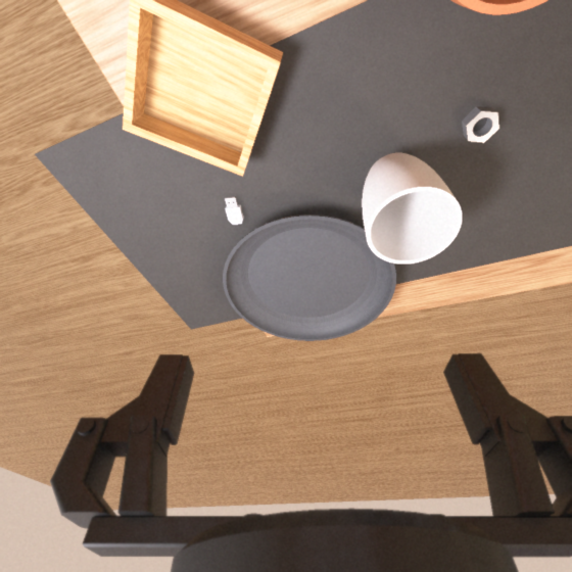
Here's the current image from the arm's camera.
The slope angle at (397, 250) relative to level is 89°.
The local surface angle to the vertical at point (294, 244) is 90°.
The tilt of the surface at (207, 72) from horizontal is 0°.
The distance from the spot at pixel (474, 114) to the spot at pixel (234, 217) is 256 mm.
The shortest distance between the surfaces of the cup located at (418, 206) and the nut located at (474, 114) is 40 mm.
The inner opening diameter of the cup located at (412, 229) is 72 mm.
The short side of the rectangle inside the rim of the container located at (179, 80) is 85 mm.
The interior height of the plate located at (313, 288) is 21 mm.
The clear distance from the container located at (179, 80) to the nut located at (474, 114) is 174 mm.
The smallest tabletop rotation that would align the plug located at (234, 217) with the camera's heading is 11°.
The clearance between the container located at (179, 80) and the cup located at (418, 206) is 112 mm.
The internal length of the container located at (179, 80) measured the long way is 96 mm.
